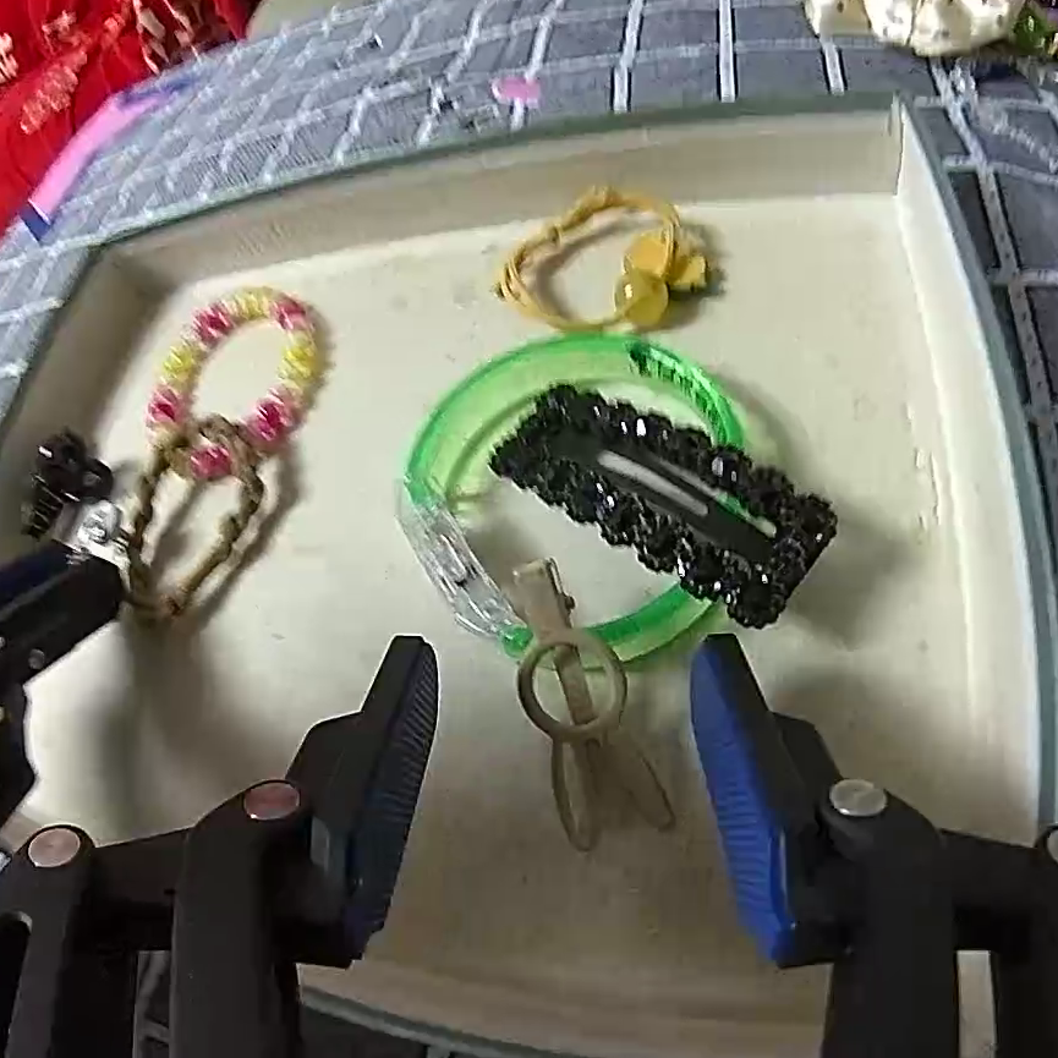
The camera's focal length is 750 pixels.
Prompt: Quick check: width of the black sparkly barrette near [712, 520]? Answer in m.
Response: Probably around 0.027 m.

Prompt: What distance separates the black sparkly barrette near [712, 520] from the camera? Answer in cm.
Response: 13.6 cm or so.

